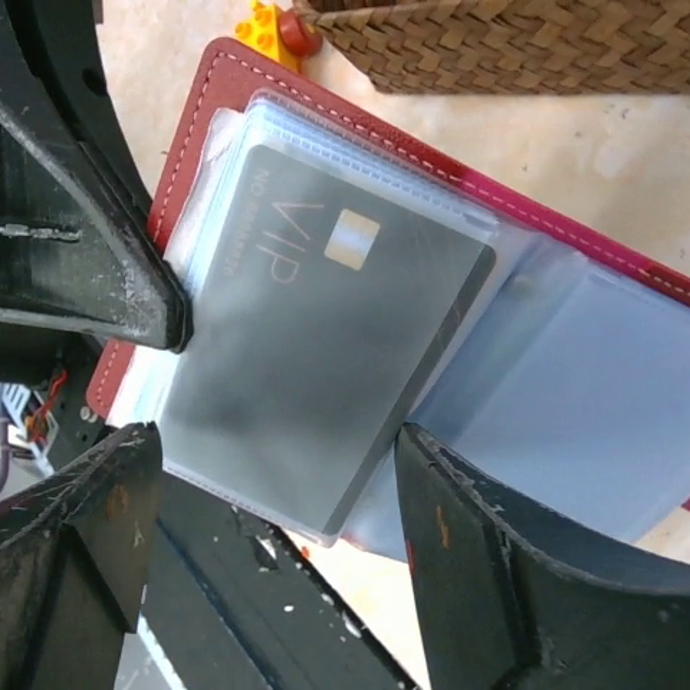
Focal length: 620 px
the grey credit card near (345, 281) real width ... 5.3cm
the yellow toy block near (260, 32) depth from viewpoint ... 36.4cm
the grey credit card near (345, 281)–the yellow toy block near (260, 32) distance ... 29.4cm
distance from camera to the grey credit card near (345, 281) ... 12.7cm
